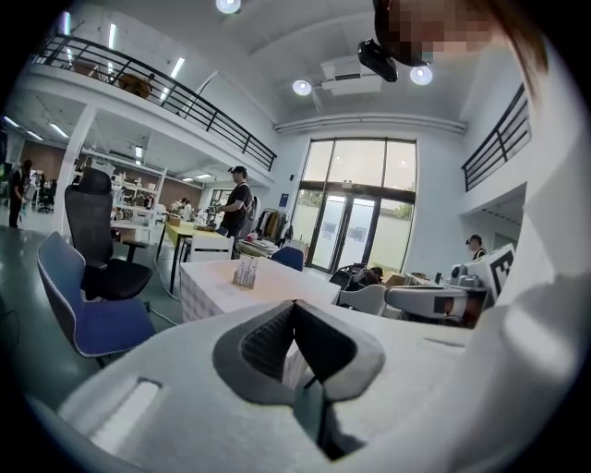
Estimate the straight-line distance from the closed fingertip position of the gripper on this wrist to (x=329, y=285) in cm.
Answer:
85.4

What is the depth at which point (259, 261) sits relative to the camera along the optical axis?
107.6cm

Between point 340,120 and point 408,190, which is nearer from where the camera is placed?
point 408,190

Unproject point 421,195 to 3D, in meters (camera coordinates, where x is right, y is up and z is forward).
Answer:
(3.248, 0.967, 2.773)

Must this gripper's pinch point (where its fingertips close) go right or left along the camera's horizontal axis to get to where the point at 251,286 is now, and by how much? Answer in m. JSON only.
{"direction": "left", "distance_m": 0.207}

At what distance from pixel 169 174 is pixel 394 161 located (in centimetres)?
906.9

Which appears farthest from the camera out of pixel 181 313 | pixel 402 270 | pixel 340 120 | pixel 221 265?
pixel 340 120

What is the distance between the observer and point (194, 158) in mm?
3693

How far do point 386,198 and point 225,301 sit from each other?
4.22 metres

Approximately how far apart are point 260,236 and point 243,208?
2360 millimetres

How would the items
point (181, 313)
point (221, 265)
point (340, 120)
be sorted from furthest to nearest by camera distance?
point (340, 120), point (181, 313), point (221, 265)

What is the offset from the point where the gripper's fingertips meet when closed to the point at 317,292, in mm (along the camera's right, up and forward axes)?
(119, -277, 627)

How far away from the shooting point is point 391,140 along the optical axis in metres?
3.38

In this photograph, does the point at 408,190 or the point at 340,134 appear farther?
the point at 340,134

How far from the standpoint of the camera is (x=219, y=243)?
1.09 metres

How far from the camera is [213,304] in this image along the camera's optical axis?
1.401 feet

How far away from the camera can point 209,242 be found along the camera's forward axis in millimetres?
1010

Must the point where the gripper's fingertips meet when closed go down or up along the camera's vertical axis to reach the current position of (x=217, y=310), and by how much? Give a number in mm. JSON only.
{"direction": "down", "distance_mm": 218}

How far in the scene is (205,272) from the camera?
2.024ft

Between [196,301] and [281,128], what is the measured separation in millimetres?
6159

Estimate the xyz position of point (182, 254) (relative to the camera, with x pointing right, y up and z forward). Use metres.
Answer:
(-2.188, -0.419, 2.288)

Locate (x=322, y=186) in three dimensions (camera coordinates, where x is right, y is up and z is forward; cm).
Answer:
(91.2, 151.5, 431.4)

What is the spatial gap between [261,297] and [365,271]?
1.71 m

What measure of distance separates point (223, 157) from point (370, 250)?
15.449 feet

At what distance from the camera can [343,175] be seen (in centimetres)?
408.2

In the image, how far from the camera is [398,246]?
3.18 meters

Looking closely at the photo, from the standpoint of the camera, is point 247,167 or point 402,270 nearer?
point 402,270
